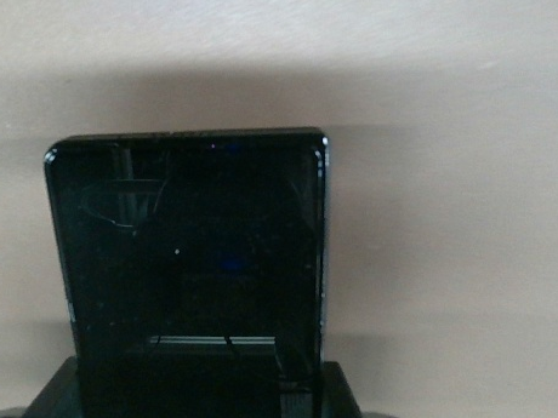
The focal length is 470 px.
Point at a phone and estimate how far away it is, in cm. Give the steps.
Location: (191, 233)
Endpoints: (70, 313), (321, 311)
Span in pixels = sqrt((321 - 70)^2 + (313 - 311)^2) = 251 px
Physical span: about 6.7 cm
Distance from the camera = focal length * physical span / span in pixels = 470 * 6.7 / 251 = 12.5 cm
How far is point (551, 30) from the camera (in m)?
0.13
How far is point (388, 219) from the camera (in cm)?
14.5
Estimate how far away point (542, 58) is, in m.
0.13
